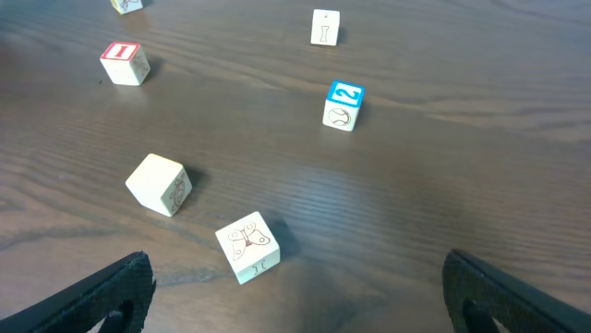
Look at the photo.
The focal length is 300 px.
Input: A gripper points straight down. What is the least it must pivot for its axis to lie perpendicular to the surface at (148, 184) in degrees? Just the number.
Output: 3
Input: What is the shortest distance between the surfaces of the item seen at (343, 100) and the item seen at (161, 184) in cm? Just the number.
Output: 13
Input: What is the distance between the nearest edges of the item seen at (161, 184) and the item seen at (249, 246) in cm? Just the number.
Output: 5
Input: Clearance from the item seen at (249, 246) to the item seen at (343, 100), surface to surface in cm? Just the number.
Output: 11
